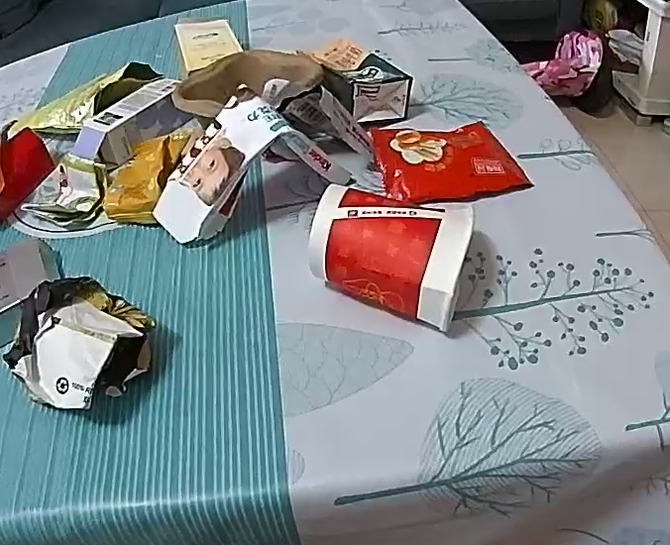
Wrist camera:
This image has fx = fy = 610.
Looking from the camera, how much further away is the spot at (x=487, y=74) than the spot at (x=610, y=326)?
23.0cm.
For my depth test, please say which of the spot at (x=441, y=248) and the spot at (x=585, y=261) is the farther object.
The spot at (x=585, y=261).
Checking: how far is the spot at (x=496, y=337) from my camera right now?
35.0cm.
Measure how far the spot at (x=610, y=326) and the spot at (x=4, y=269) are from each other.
40.5cm.
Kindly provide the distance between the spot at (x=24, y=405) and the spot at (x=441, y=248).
26.3cm.
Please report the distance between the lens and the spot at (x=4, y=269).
39.0cm.
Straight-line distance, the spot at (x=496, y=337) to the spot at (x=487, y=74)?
33.9cm.
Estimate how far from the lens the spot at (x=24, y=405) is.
33.4cm.
